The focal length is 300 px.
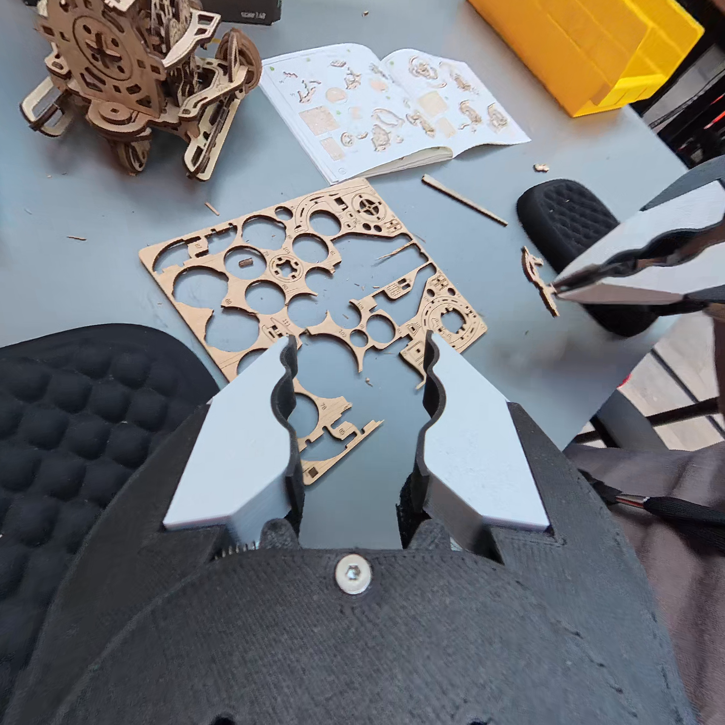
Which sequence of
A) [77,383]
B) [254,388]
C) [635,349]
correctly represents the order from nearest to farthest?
[254,388] → [77,383] → [635,349]

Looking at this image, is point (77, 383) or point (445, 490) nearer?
point (445, 490)

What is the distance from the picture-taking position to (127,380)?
0.139m

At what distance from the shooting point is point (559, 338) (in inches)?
10.59

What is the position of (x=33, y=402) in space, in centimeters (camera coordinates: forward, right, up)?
(12.6, -13.6, -1.6)

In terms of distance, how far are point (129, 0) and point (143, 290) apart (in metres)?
0.134

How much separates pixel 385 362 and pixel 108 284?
0.546ft

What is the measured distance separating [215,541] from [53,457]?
0.373 feet

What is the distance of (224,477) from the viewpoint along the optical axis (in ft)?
0.231

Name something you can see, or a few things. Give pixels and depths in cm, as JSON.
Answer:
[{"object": "flat wooden cut-out sheet", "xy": [298, 298], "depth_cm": 20.3}, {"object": "grey table", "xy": [78, 243], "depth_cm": 17.1}, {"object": "yellow bin", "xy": [580, 51], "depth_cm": 40.3}, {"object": "open instruction booklet", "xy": [392, 110], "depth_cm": 28.2}, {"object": "thin wooden stick", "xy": [463, 200], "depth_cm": 29.2}, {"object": "half-built wooden model", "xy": [129, 86], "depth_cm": 16.7}]

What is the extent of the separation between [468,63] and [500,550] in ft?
1.859

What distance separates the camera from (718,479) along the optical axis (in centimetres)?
19.1

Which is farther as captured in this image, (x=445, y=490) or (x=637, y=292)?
(x=637, y=292)

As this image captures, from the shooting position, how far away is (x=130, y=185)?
0.634 feet

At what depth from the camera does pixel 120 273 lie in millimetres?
172

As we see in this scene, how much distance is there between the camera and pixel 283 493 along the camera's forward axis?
0.235 feet

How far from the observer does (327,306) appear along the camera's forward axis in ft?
0.680

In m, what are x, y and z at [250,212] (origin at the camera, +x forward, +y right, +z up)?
(0.215, -0.079, 0.106)
